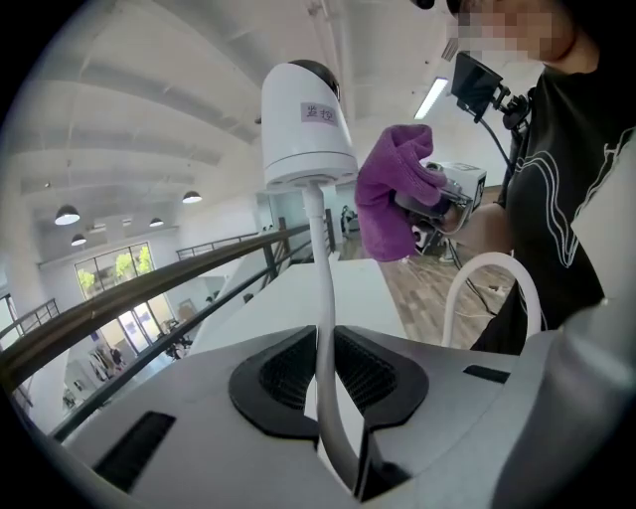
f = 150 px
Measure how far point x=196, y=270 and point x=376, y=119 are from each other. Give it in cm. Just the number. 494.0
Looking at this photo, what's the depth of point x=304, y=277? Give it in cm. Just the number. 91.9
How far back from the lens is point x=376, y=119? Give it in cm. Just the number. 315.0
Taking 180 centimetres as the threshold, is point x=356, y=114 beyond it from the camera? yes
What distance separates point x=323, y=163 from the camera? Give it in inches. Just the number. 3.5
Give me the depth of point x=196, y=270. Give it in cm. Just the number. 62.0
